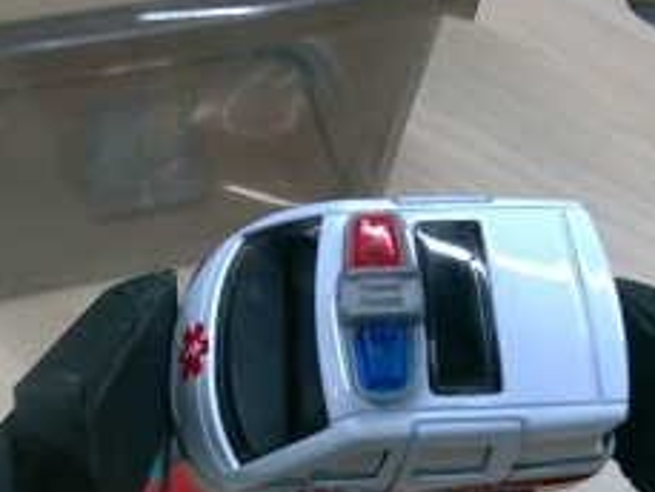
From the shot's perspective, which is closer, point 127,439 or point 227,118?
point 127,439

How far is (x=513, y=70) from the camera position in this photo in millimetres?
316

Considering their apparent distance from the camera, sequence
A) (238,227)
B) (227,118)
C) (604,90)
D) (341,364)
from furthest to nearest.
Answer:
(604,90) → (238,227) → (227,118) → (341,364)

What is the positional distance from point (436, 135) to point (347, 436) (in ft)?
0.78

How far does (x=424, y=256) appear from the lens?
77 millimetres

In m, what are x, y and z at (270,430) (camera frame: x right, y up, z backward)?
(-0.007, -0.023, -0.076)

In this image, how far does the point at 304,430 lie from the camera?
7.3cm

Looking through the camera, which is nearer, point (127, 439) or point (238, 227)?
point (127, 439)

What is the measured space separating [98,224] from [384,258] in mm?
159

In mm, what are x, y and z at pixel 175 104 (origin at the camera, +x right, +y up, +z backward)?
(-40, 38, -167)

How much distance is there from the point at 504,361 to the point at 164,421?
4.6 centimetres

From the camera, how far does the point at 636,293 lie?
89mm

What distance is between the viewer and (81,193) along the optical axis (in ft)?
0.63

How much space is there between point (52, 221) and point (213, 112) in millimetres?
69

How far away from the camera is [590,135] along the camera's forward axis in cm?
29.4

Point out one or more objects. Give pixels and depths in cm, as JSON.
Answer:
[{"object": "toy ambulance", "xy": [404, 344], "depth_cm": 7.1}]

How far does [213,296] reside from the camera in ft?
0.27

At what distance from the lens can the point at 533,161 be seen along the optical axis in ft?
0.93
